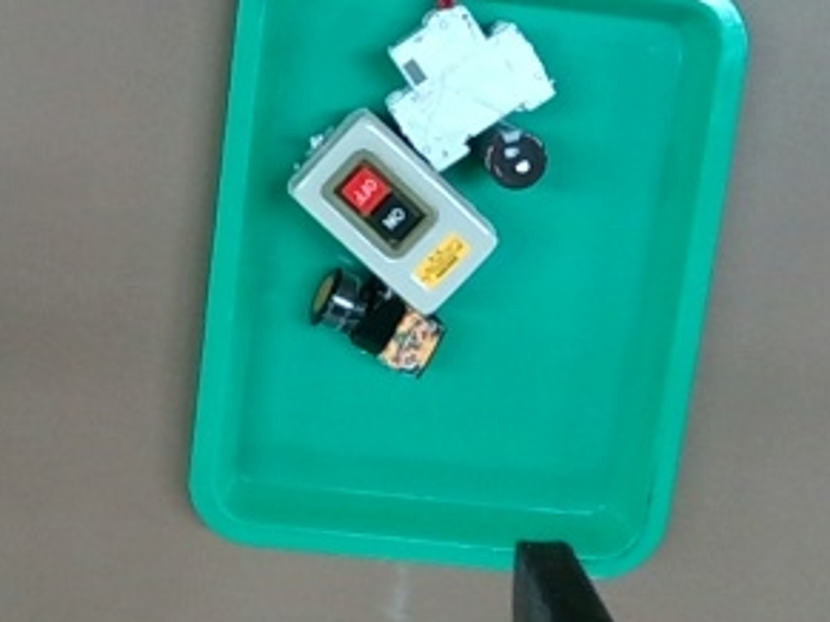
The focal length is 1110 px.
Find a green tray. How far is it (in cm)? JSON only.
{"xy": [543, 429], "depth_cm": 62.2}
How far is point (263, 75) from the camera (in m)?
0.574
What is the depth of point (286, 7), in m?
0.581
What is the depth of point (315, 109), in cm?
59.3
